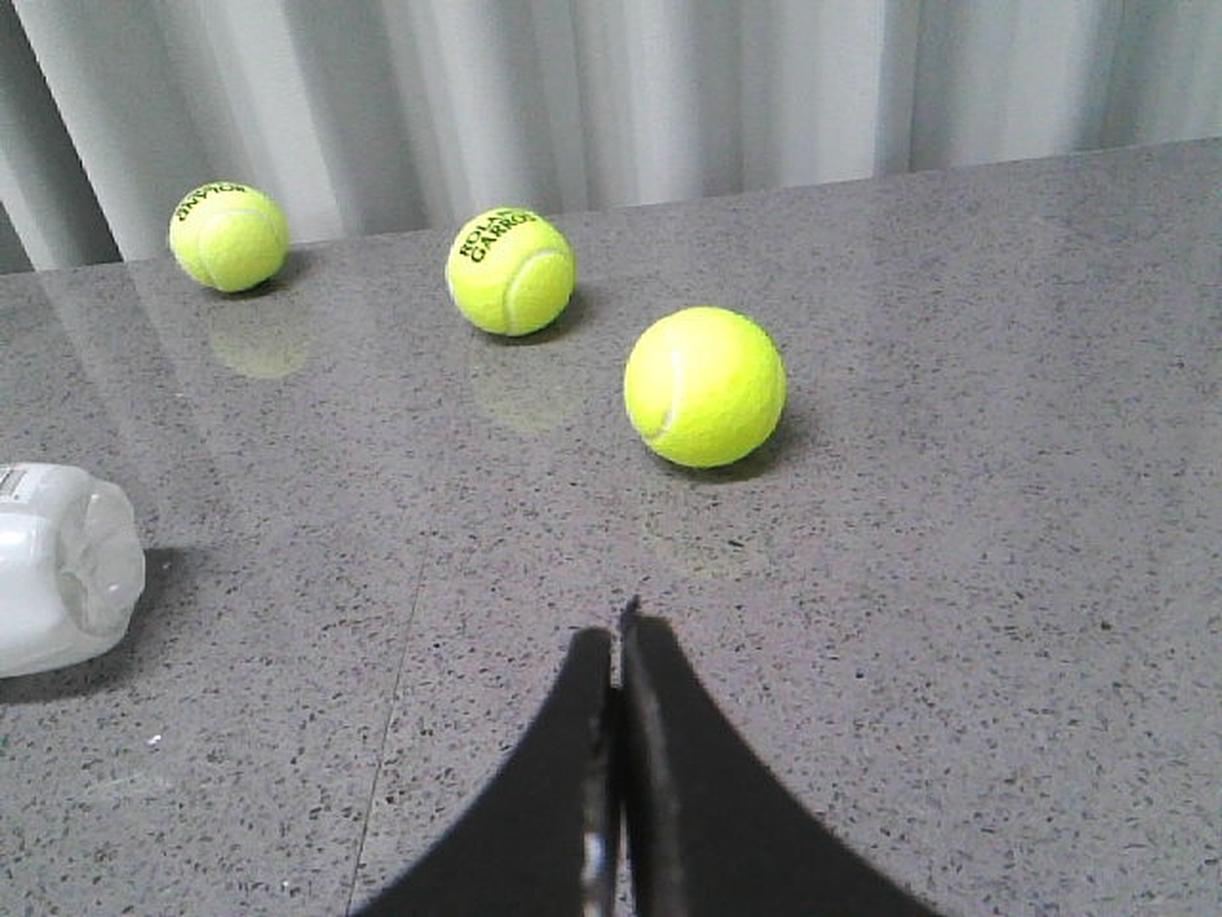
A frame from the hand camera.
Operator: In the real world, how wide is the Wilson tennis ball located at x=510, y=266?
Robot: Approximately 6.6 cm.
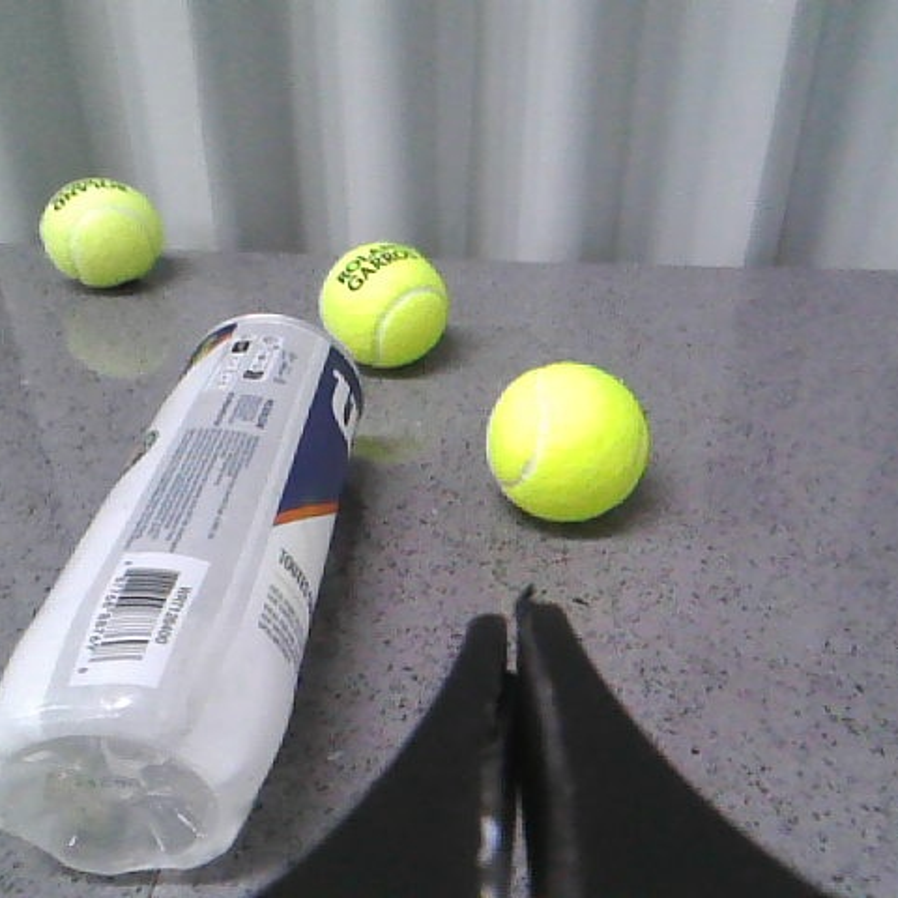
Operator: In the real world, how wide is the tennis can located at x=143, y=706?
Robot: Approximately 7.1 cm.
